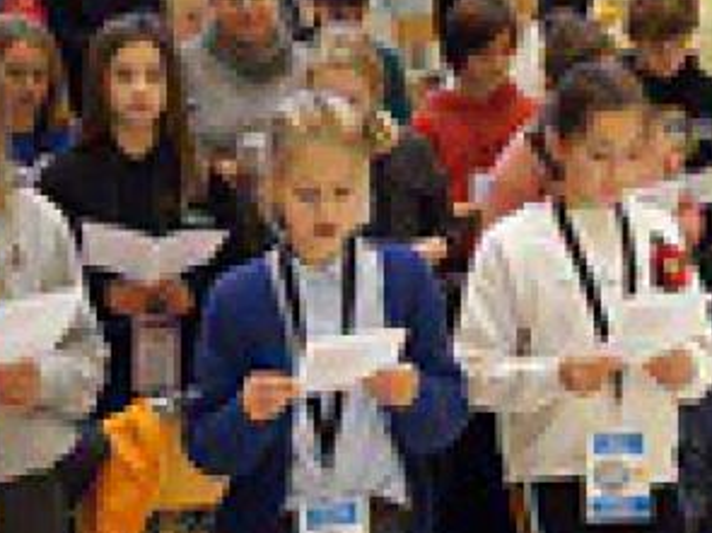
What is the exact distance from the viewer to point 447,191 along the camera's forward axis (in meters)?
5.74

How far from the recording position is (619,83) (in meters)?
4.07

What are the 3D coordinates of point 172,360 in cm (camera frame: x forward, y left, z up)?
(487, 37, -19)

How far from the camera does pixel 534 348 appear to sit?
13.3 feet

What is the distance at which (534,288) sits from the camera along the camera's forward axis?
404 centimetres

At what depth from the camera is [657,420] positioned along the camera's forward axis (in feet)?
13.3

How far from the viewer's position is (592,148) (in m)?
4.05

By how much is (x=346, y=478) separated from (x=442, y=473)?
112cm

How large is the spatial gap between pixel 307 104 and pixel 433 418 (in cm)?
54

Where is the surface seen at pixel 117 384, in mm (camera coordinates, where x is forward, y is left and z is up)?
(4826, 477, -238)

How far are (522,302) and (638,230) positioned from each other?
26cm

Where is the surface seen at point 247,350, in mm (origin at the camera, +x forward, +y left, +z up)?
(3820, 172, -135)

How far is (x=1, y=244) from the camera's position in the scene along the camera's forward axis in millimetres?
3794

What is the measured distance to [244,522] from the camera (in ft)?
12.6

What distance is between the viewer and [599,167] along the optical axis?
160 inches
